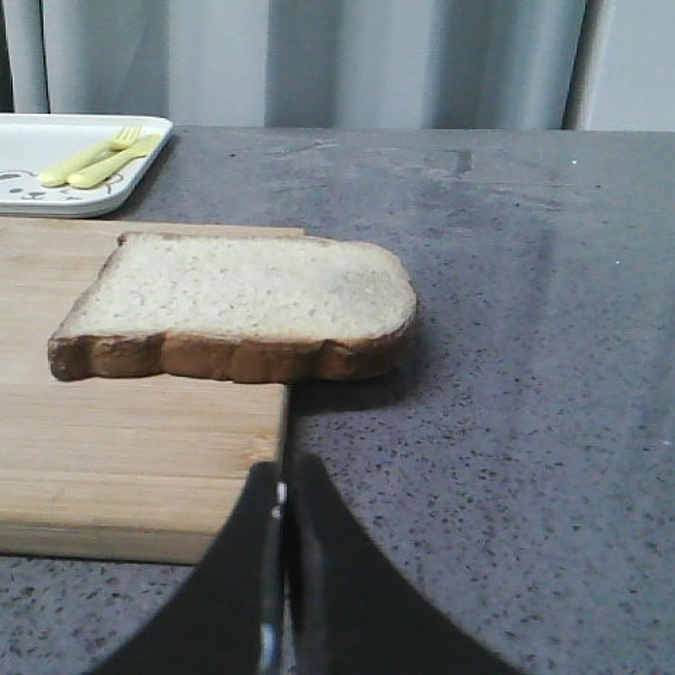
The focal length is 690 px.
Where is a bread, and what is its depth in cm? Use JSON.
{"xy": [243, 308], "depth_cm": 27.0}
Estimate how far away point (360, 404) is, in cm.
27.0
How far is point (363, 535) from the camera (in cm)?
8.7
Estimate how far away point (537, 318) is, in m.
0.334
